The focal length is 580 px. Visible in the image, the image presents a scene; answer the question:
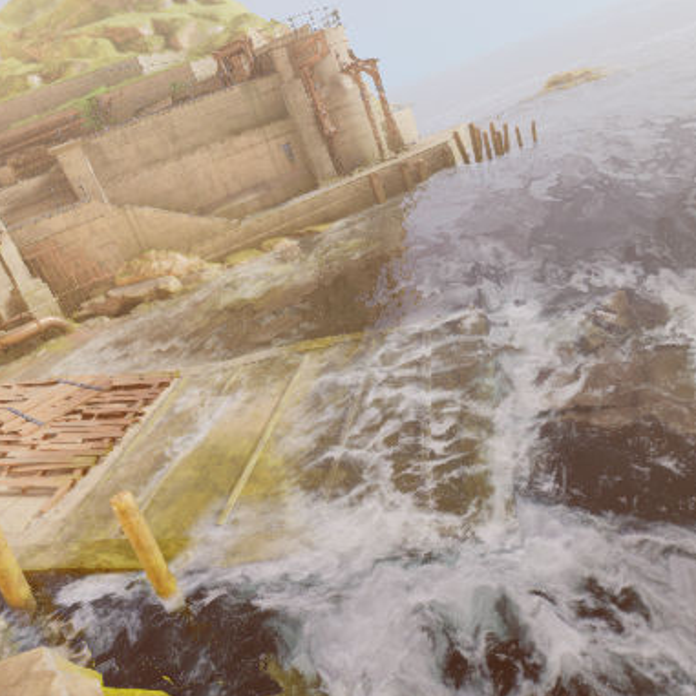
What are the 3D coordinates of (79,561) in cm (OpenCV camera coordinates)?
(-406, 321, 864)

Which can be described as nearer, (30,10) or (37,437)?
(37,437)

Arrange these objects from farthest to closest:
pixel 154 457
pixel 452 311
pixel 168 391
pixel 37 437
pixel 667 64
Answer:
pixel 667 64
pixel 452 311
pixel 168 391
pixel 37 437
pixel 154 457

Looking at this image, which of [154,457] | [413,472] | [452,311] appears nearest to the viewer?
[413,472]

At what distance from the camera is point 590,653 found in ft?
20.7

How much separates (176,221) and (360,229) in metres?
8.69

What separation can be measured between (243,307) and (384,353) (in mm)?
9500

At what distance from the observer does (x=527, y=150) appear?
111ft

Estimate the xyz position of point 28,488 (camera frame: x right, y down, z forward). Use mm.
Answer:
(-6213, 2714, 11024)

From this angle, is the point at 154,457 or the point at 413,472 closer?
the point at 413,472

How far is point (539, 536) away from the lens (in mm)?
7856

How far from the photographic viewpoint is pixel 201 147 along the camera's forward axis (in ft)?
91.1

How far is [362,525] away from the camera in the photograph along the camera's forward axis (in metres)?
7.85

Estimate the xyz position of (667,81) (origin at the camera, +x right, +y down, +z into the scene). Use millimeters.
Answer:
(20991, -17687, 39587)

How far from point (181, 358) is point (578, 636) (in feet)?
48.8

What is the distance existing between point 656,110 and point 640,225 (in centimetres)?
1902

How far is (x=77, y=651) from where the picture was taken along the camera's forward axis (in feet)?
27.7

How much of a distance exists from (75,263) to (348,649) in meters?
21.6

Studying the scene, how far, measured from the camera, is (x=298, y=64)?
94.8ft

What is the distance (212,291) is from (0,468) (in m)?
13.2

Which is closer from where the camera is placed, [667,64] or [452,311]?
[452,311]

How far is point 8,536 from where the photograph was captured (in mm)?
9737

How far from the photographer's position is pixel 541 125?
40733 millimetres
